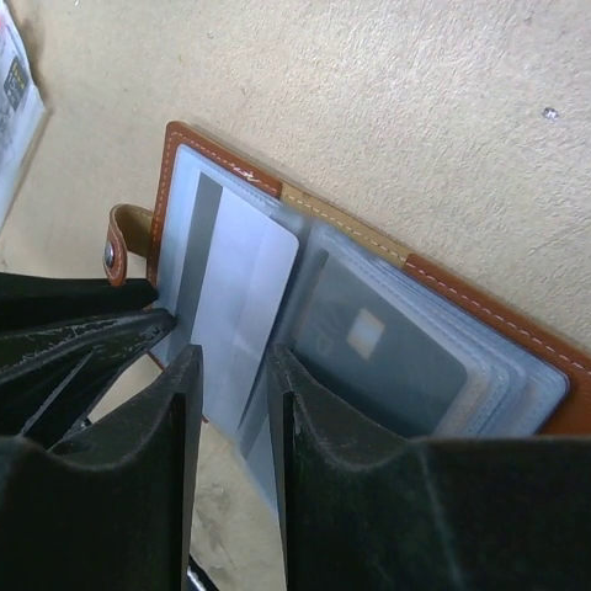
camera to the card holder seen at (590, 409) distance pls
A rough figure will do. approx. 10 cm
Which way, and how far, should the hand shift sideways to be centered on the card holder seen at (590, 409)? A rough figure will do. 7 cm to the right
